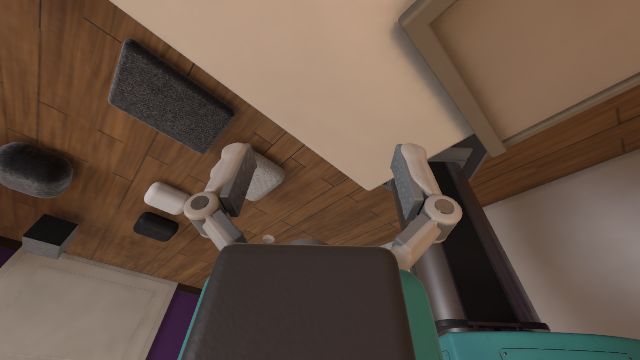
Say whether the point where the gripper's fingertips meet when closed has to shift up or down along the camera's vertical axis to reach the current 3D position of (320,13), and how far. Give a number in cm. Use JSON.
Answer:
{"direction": "up", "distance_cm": 19.1}

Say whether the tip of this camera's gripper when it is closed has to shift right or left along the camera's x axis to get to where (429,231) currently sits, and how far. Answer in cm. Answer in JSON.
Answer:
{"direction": "right", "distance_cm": 3.6}

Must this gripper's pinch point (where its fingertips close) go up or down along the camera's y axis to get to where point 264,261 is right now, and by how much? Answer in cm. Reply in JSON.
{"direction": "down", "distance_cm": 2.7}

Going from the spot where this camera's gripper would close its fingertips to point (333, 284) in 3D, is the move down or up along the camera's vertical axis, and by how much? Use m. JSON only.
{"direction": "down", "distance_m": 0.029}

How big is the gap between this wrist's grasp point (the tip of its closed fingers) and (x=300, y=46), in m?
0.258

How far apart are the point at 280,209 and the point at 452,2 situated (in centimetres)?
172.4

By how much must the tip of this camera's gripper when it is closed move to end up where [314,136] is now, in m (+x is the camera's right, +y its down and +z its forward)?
(-0.011, -0.066, 0.305)

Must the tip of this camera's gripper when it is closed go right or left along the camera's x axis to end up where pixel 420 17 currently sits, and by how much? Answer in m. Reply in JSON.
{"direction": "right", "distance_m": 0.111}

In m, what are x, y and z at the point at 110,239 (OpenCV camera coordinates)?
(-2.118, 0.602, 2.368)

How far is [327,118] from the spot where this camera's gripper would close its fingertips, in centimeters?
29.1

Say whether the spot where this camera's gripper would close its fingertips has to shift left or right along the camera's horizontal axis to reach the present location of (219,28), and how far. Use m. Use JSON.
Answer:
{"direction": "left", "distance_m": 0.132}

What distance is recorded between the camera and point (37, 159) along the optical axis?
136.9 centimetres

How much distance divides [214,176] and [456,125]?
0.415 metres

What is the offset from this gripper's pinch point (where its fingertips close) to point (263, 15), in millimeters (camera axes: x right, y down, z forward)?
(-72, -191, 171)

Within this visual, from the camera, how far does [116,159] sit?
1513 millimetres

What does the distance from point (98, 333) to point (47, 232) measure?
1471 mm

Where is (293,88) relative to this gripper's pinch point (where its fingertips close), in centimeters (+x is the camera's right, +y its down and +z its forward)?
(-4.2, -12.7, 24.0)

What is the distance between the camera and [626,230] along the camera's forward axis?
3.852 feet

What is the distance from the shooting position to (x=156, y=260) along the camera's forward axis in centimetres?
272.3

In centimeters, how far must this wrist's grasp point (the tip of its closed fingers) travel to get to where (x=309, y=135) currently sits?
31.2
